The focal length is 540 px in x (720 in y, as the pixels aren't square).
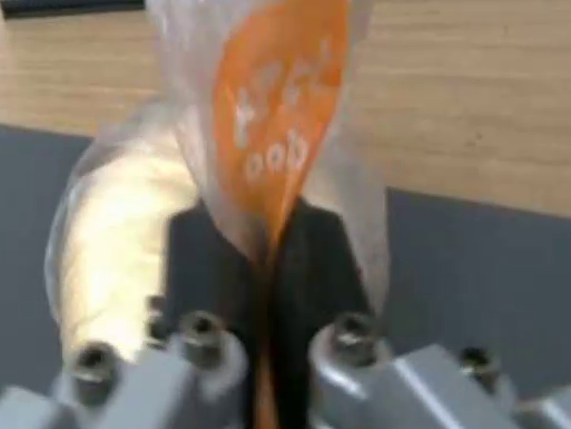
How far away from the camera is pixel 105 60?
0.871ft

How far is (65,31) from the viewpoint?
0.941ft

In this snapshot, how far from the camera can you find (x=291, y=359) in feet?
0.337

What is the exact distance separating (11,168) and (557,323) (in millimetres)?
192

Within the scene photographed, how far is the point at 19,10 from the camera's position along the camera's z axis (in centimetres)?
29.7

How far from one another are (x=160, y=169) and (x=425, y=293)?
0.080 m

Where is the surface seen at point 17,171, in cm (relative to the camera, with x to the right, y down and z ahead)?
(-10.8, -1.3, 20.6)

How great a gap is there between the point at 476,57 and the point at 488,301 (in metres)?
0.110

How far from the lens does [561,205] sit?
0.620 ft

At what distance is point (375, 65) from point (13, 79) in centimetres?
17.6

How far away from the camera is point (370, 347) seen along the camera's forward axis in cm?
9.4

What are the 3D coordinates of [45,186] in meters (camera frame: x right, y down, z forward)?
(-0.094, -0.008, 0.200)

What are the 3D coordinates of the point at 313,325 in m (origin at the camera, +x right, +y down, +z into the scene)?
(0.005, 0.015, 0.102)

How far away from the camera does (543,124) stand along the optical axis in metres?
0.216

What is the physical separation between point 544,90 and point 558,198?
0.052m

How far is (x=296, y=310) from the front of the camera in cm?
10.5

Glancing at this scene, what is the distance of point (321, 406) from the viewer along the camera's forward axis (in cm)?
9.4
